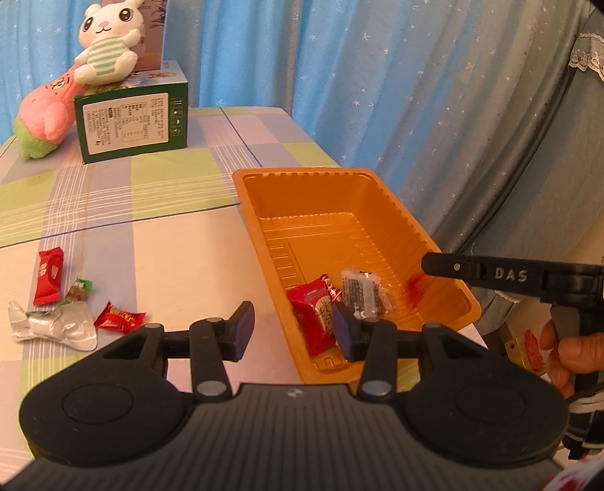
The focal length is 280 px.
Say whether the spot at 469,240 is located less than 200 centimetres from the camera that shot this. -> Yep
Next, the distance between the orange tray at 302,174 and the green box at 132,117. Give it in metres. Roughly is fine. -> I'd say 0.31 metres.
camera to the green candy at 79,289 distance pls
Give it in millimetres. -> Somewhere near 233 millimetres.
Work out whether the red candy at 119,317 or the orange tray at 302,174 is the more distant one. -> That's the orange tray.
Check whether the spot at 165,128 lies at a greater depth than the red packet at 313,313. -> Yep
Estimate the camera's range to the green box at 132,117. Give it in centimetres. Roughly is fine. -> Depth: 39 centimetres.
